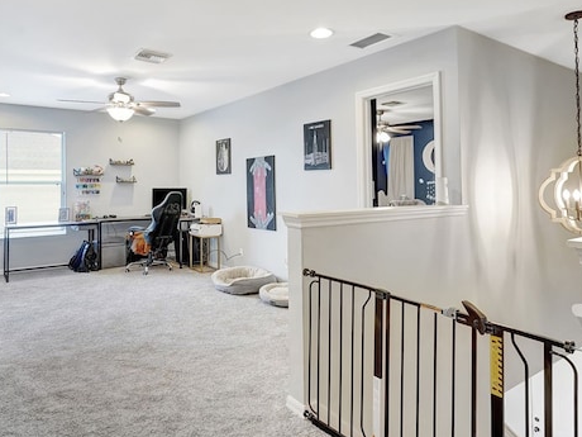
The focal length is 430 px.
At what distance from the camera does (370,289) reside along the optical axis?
6.96ft

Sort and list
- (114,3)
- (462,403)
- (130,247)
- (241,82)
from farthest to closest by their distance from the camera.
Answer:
1. (130,247)
2. (241,82)
3. (462,403)
4. (114,3)

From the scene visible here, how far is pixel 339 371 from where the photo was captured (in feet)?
8.31

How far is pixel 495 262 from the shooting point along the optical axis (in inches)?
154

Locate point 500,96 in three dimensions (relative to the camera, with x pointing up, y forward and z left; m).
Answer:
(1.07, 3.97, -1.82)

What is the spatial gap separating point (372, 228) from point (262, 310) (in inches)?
76.2

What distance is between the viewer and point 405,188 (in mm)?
8054

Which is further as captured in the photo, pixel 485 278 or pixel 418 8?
pixel 485 278

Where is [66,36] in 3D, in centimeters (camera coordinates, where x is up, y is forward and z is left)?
(153, 349, 189)

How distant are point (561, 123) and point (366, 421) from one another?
3.76m

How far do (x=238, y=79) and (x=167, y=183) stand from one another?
3.18 m

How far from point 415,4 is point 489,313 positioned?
256cm

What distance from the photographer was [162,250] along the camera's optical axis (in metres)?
6.65

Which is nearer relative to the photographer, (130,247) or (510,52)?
(510,52)

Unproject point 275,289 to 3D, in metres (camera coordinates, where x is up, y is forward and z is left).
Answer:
(-0.80, 4.86, 0.19)

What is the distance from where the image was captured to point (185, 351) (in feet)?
10.5

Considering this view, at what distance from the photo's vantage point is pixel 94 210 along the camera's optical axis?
6.85 metres

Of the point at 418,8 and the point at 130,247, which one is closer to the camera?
the point at 418,8

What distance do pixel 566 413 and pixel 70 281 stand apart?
5.87m

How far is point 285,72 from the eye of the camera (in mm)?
4837

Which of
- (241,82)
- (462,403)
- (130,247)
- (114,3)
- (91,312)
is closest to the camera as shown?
(114,3)

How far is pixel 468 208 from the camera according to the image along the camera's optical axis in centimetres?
367

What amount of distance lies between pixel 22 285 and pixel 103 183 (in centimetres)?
221
